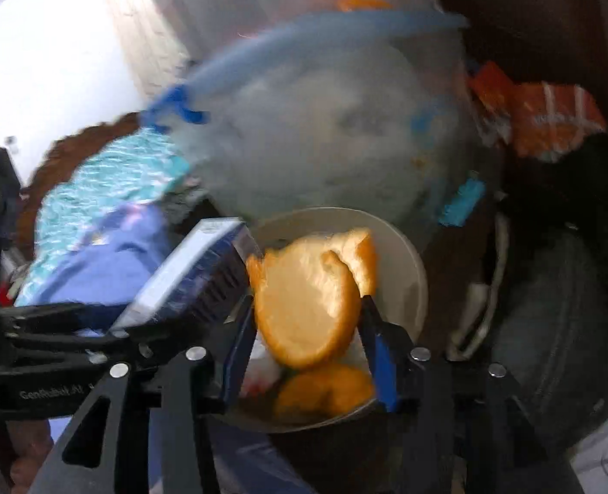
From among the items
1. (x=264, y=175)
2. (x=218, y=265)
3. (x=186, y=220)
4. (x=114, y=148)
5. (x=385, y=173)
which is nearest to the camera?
(x=218, y=265)

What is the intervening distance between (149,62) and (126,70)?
548 mm

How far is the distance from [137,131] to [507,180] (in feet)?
7.67

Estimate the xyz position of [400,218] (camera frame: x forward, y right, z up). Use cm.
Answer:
(31.0, 11.9, 3.5)

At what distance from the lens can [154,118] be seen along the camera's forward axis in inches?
11.69

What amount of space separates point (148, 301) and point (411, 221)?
32.0cm

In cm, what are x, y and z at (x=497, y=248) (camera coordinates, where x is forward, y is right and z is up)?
(38.8, 34.8, -0.5)

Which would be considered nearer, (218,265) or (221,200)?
(218,265)

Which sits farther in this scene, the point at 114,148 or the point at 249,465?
the point at 114,148

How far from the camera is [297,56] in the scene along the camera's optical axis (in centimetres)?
14.7

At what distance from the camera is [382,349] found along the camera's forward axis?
84mm

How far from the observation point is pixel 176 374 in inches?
2.52

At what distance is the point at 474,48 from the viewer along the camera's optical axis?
21.26 inches

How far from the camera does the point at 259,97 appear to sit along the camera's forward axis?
197 millimetres

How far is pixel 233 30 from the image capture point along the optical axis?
0.778ft

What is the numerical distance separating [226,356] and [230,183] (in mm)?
316

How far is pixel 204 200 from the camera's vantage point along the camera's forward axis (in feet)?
1.82

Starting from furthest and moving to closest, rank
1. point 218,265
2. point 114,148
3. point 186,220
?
point 114,148, point 186,220, point 218,265

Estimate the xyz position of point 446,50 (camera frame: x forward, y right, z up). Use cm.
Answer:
(28.1, 21.9, 30.1)

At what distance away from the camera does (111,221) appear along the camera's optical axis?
1.496 feet

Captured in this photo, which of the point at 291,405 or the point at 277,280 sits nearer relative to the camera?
the point at 277,280

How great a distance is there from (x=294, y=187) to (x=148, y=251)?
0.21m

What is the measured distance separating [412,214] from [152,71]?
215.8cm
